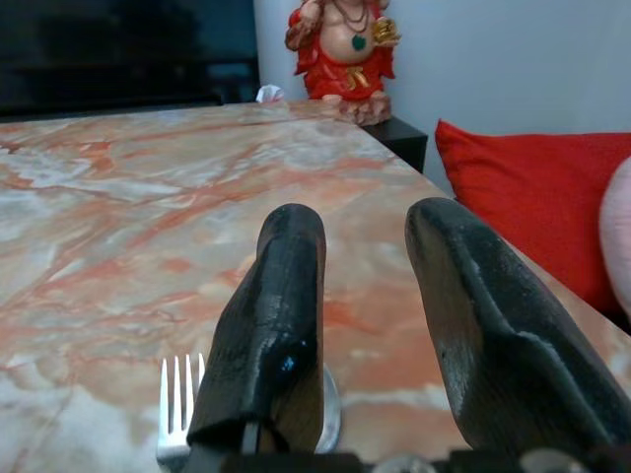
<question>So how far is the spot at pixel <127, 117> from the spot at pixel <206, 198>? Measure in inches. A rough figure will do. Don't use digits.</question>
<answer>seventeen inches</answer>
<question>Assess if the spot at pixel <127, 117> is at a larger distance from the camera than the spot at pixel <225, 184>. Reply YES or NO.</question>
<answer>YES</answer>
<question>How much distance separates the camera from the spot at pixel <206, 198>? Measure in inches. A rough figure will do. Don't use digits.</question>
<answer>sixteen inches</answer>
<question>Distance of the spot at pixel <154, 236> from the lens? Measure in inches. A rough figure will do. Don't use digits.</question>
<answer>thirteen inches</answer>
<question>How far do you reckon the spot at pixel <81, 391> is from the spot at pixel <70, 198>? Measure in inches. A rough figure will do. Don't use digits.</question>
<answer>eleven inches</answer>
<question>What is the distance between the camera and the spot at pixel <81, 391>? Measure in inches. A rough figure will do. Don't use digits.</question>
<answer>eight inches</answer>
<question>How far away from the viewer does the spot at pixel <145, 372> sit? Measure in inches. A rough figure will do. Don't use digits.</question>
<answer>eight inches</answer>
